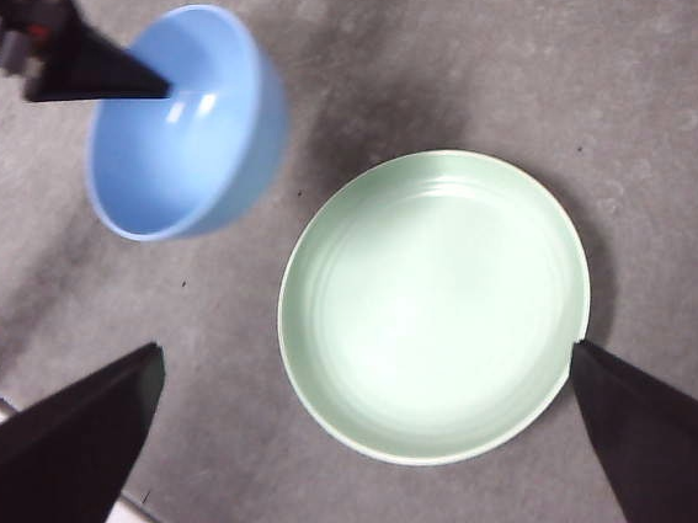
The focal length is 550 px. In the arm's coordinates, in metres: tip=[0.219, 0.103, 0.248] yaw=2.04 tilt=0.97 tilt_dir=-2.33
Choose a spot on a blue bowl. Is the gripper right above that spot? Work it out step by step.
Blue bowl: pixel (180, 163)
Where the gripper would land: (548, 471)
Gap right in the picture ≈ -0.189 m
Gap up in the picture ≈ 0.184 m
Picture right, in the arm's axes = (cos(yaw), sin(yaw)) = (cos(2.04), sin(2.04)) = (-0.452, 0.892)
Picture up, in the arm's axes = (-sin(yaw), cos(yaw)) = (-0.892, -0.452)
Move = gap right * picture right + gap up * picture up = -0.189 * (-0.452, 0.892) + 0.184 * (-0.892, -0.452) = (-0.079, -0.252) m
Target = tip + move = (0.219, 0.103) + (-0.079, -0.252) = (0.140, -0.149) m
Distance to move = sqrt((-0.079)^2 + (-0.252)^2) = 0.264 m
Lined up (within 0.02 m)? 0.264 >= 0.02, so no
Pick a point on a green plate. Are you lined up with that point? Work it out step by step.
Green plate: pixel (435, 308)
Where the gripper would land: (548, 471)
Gap right in the picture ≈ -0.053 m
Gap up in the picture ≈ 0.095 m
Picture right, in the arm's axes = (cos(yaw), sin(yaw)) = (cos(2.04), sin(2.04)) = (-0.452, 0.892)
Picture up, in the arm's axes = (-sin(yaw), cos(yaw)) = (-0.892, -0.452)
Move = gap right * picture right + gap up * picture up = -0.053 * (-0.452, 0.892) + 0.095 * (-0.892, -0.452) = (-0.061, -0.090) m
Target = tip + move = (0.219, 0.103) + (-0.061, -0.090) = (0.158, 0.013) m
Distance to move = sqrt((-0.061)^2 + (-0.090)^2) = 0.109 m
Lined up (within 0.02 m)? 0.109 >= 0.02, so no
